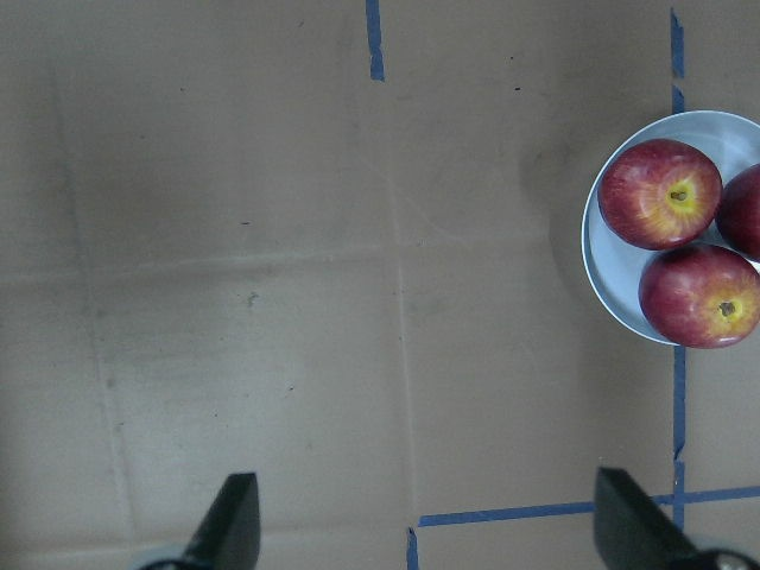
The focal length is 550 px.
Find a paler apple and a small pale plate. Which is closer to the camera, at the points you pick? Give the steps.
Paler apple: at (660, 189), depth: about 37.0 cm
Small pale plate: at (727, 137), depth: about 42.7 cm
Comparison: 37.0 < 42.7
Closer to the camera: paler apple
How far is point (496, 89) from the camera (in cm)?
42.8
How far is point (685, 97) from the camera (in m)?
0.43
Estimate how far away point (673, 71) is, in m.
0.43
